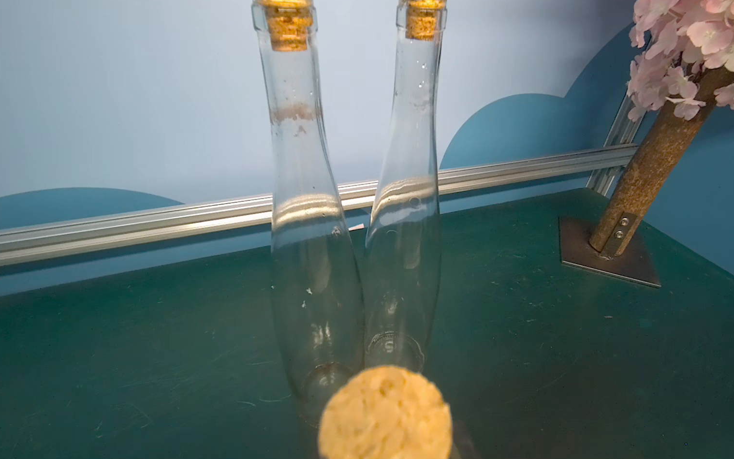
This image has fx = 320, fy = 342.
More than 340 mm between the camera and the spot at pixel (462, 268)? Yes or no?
Yes.
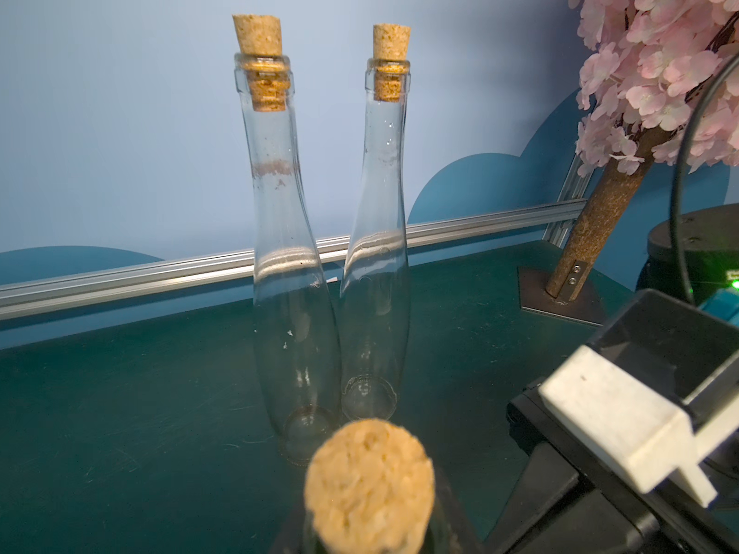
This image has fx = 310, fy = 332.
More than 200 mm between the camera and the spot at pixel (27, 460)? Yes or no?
Yes.
